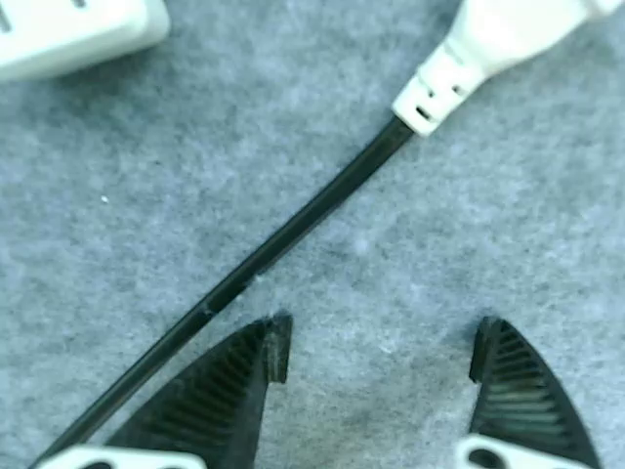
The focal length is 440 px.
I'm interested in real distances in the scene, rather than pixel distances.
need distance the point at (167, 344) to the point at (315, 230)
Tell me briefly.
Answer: Straight line: 5.4 cm.
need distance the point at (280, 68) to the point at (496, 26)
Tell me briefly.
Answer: Straight line: 4.4 cm.
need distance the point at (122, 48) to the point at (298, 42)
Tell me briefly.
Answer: Straight line: 3.5 cm.
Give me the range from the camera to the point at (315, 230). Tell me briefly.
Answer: Close to 11.3 cm.
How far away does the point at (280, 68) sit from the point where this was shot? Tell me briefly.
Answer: Depth: 9.7 cm.
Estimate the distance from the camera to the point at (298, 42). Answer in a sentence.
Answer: It's about 9.5 cm away.
